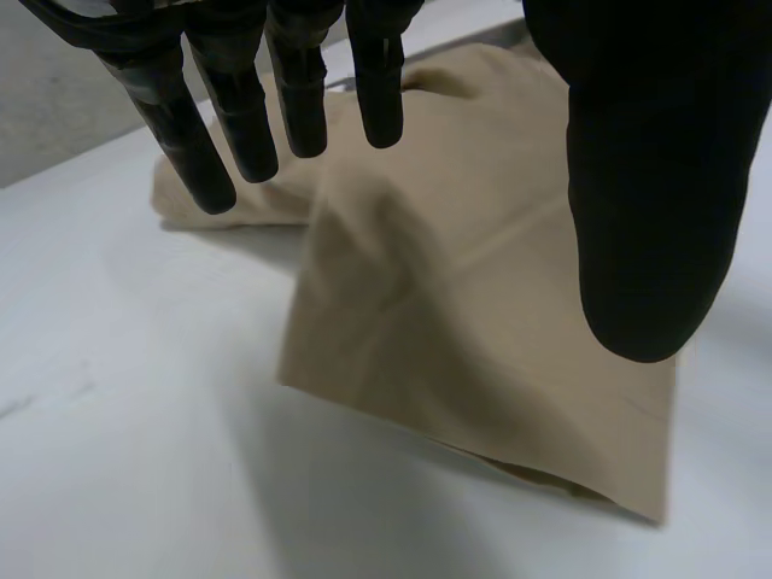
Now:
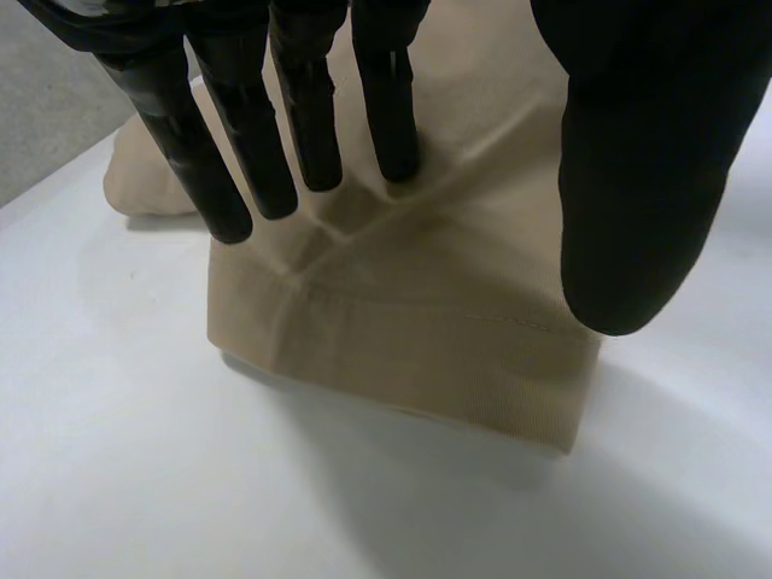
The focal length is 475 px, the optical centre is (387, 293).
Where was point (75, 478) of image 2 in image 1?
[162, 419]
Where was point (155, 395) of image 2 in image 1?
[233, 365]
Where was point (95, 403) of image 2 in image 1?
[180, 360]
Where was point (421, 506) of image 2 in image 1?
[450, 498]
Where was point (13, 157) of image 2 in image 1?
[102, 111]
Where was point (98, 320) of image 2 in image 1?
[182, 288]
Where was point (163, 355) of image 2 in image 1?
[242, 333]
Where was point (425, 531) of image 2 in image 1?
[450, 517]
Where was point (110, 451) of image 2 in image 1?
[193, 404]
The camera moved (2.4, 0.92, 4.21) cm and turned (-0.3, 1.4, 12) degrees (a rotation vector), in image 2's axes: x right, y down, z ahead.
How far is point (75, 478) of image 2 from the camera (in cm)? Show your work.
In image 1: (162, 419)
Lens distortion: small
Without the rotation = (162, 419) rotated by (0.3, -1.4, -12) degrees = (179, 463)
Parallax in x = 179 − 75 = 104 px
Pixels from centre = 179 − 387 = -208 px
Depth = (focal length × move right − pixels from centre × move ahead) / parallax = (475 × 2.4 − (-208) × 4.21) / 104 = (1140 − (-875.68)) / 104 = 2015.68 / 104 = 19.4 cm
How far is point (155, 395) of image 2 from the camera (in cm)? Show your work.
In image 1: (233, 365)
Lens distortion: small
Without the rotation = (233, 365) rotated by (0.3, -1.4, -12) degrees = (239, 395)
Parallax in x = 239 − 155 = 84 px
Pixels from centre = 239 − 387 = -148 px
Depth = (focal length × move right − pixels from centre × move ahead) / parallax = (475 × 2.4 − (-148) × 4.21) / 84 = (1140 − (-623.08)) / 84 = 1763.08 / 84 = 21.0 cm
